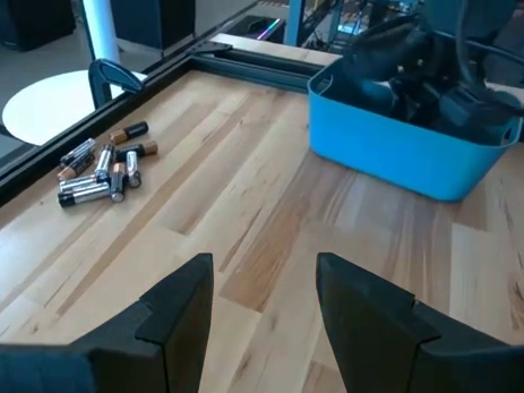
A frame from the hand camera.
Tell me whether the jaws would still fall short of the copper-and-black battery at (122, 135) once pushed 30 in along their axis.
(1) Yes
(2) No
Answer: (2) No
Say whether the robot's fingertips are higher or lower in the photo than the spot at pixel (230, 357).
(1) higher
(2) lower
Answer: (1) higher
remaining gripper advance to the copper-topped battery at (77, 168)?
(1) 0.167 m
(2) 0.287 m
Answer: (2) 0.287 m
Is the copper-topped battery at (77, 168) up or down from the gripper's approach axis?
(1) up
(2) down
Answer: (2) down
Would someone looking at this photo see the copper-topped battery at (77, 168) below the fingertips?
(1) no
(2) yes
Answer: (1) no
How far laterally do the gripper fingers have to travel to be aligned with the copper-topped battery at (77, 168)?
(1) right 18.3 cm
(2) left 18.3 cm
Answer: (2) left 18.3 cm
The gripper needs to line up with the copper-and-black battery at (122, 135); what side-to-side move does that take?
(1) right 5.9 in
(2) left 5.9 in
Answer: (2) left 5.9 in
